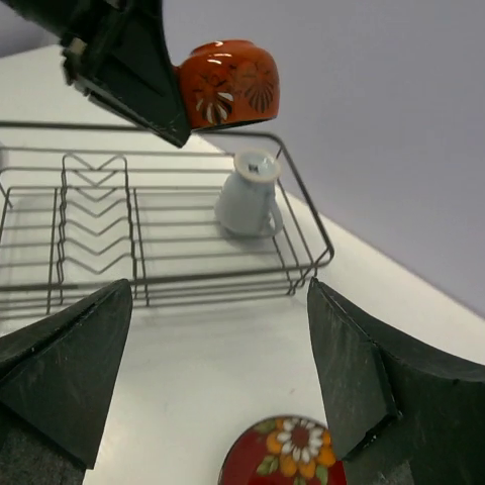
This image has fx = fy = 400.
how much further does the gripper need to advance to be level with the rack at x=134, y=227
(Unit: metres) The gripper's remaining advance to be level with the rack at x=134, y=227 is 0.296 m.
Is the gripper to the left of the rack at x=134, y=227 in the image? No
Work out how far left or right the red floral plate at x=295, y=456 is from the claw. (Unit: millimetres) The lateral shift required before the jaws line up with the red floral plate at x=295, y=456 is 71 mm to the right.
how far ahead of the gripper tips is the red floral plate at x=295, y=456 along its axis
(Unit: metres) Ignoring sideways offset, the red floral plate at x=295, y=456 is ahead of the fingertips along the gripper's pointing direction by 0.010 m.
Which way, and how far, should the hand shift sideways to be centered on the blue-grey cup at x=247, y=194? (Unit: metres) Measured sideways from the fingers, the position of the blue-grey cup at x=247, y=194 is 0.023 m to the right.
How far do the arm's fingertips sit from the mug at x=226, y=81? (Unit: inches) From the end effector fingertips to the mug at x=226, y=81 it is 7.2 in.
